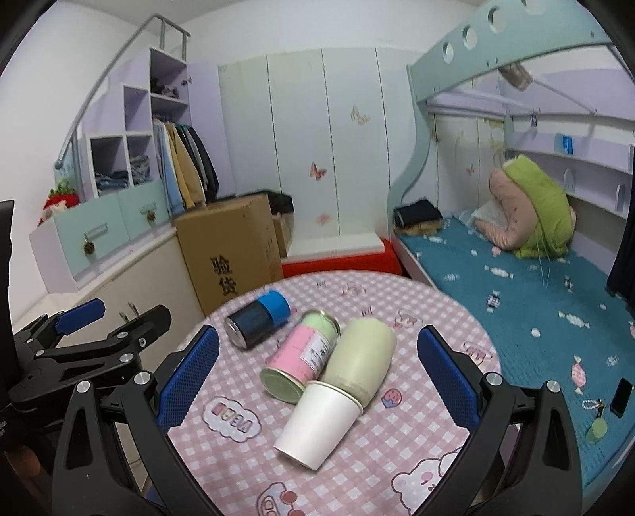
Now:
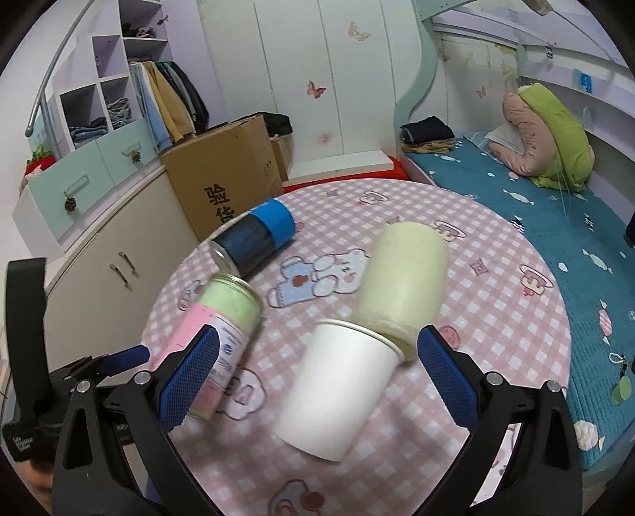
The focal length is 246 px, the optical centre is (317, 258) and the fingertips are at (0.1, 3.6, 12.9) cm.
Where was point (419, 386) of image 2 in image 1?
[368, 427]
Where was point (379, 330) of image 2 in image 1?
[341, 387]
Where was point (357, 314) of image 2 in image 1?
[325, 377]
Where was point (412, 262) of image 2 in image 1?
[366, 345]
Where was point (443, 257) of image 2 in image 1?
[389, 342]
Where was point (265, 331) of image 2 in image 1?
[263, 386]
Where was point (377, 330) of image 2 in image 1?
[340, 387]
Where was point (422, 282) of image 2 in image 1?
[370, 358]
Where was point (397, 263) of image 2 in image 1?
[354, 345]
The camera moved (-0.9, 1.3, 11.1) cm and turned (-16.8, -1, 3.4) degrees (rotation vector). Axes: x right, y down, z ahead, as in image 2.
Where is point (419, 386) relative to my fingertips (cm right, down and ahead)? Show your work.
Same point in image 1: (368, 427)
Lens distortion: too large to triangulate
Depth by eye: about 16.7 cm
Right of the camera: about 8.3 cm
Down from the camera: about 10.4 cm
Offset = (right, down, depth) - fingertips = (8.3, 10.4, 16.7) - (0.1, 3.6, 12.9) = (8.2, 6.8, 3.8) cm
Between the fingers? no
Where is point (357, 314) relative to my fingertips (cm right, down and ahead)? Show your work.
Same point in image 1: (325, 377)
Lens distortion: small
Corrected for the turn = (325, 377) rotated by (16.8, 1, -3.4) degrees = (333, 296)
Disparity in x = 333 - 357 = -24 px
Pixels from centre = 333 - 317 = 16 px
Depth = (focal length * move right - pixels from centre * move ahead) / disparity = (246 * (-0.9) - 16 * 11.1) / (-24) = (-221.4 - 177.6) / (-24) = -399 / (-24) = 16.6 cm
Right of the camera: about 2.8 cm
Down from the camera: about 3.9 cm
Offset = (right, down, depth) - fingertips = (2.8, 3.9, 16.6) - (0.1, 3.6, 12.9) = (2.7, 0.3, 3.7) cm
Between the fingers? no
